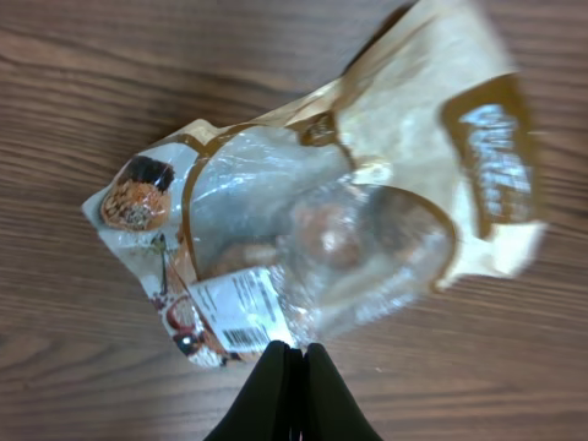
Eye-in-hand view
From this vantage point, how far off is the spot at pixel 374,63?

17.7 centimetres

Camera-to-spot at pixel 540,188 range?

17.3 centimetres

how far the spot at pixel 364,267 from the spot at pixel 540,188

8.6 centimetres

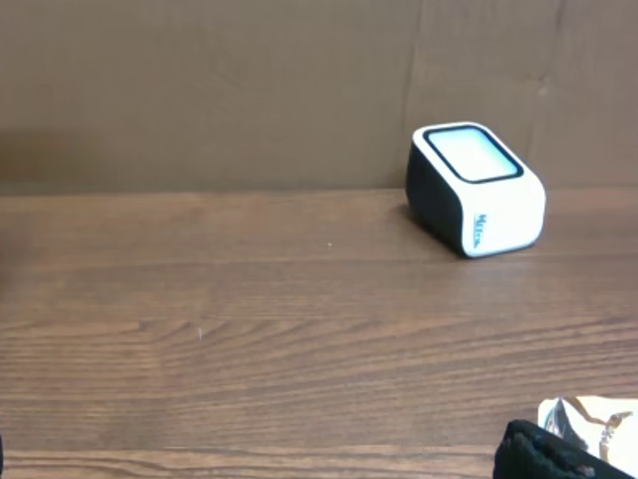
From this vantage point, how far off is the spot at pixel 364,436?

30.8 centimetres

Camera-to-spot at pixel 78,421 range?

29.9 centimetres

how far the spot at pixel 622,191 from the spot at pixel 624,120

8.1 centimetres

